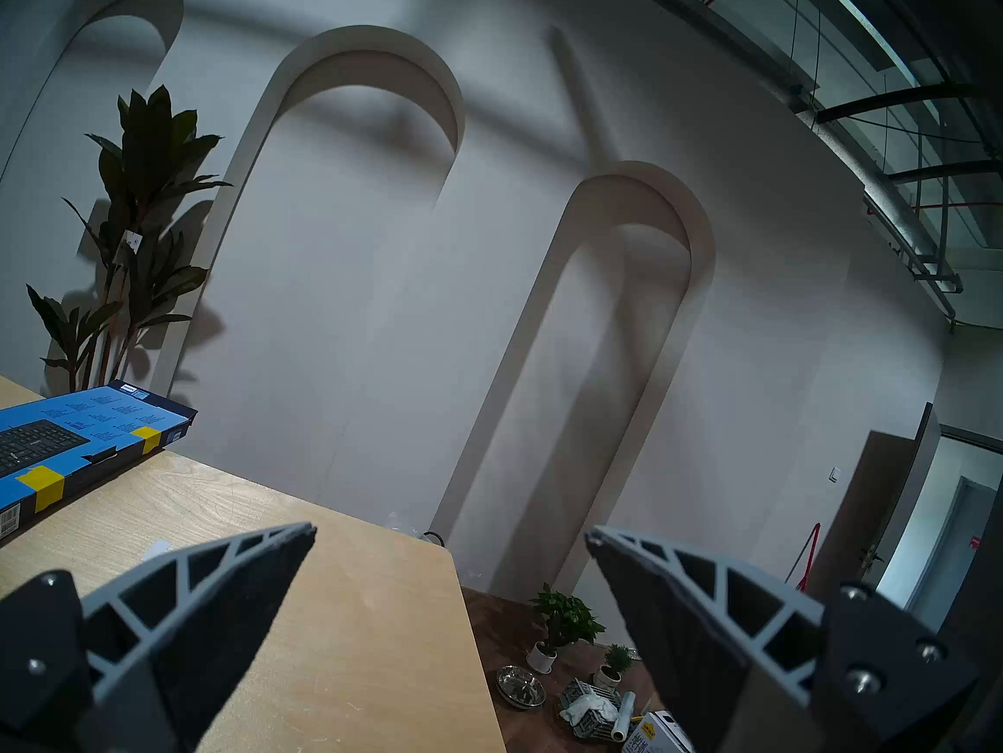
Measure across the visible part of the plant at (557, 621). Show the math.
Physical size ≈ 26.5 cm
Edges: (532, 598), (578, 640)
Apparent size = √((578 − 532)² + (640 − 598)²) = 62 px
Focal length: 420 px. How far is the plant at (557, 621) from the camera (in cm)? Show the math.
Distance from the camera = focal length × physical size ÷ apparent size = 420 × 26.5 ÷ 62 = 179.5 cm
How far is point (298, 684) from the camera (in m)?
0.325
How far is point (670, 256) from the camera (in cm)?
201.8
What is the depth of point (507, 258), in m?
1.712
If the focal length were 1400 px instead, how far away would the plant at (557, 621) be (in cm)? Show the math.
Distance from the camera = focal length × physical size ÷ apparent size = 1400 × 26.5 ÷ 62 = 598.4 cm
